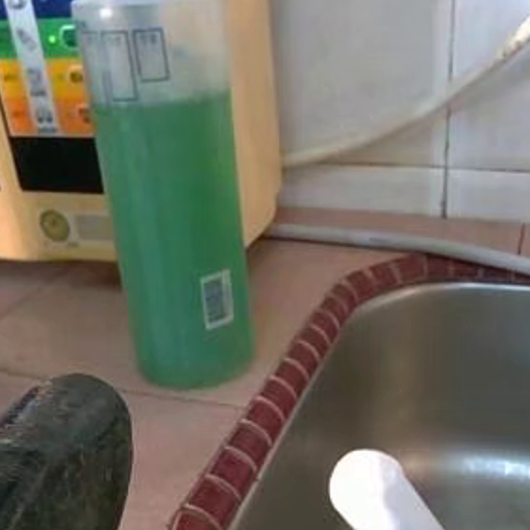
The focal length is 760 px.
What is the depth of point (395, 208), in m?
0.561
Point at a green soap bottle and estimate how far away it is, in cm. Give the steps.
Location: (151, 34)
Opposite edges: (100, 158), (232, 135)
Span in pixels = √((232 − 100)² + (158 − 135)²) = 134 px
True span ≈ 5.6 cm
Distance = focal length × true span / span in pixels = 760 × 5.6 / 134 = 31.8 cm
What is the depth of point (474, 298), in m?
0.482
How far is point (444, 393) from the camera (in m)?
0.501
